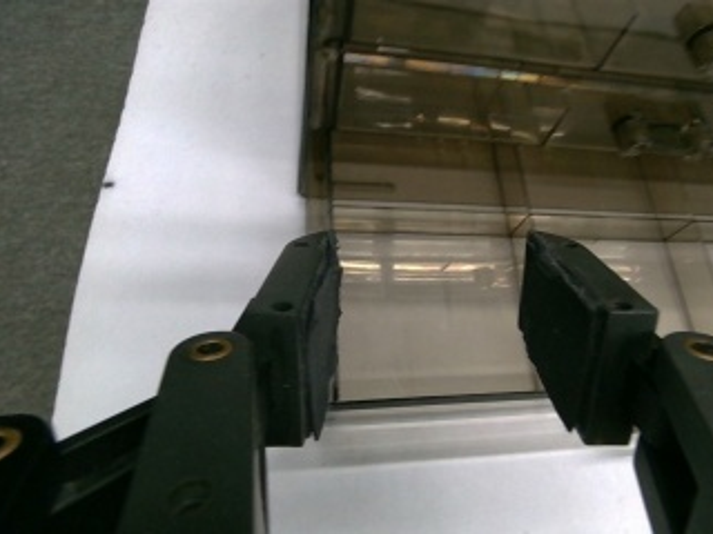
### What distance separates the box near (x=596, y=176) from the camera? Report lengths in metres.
0.208 m

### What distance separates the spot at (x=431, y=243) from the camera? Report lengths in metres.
0.184 m

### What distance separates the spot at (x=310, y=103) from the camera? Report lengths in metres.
0.141 m

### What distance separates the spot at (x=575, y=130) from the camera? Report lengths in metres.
0.156 m

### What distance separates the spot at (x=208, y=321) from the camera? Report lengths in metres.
0.163 m

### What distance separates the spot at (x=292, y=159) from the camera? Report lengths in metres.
0.194 m

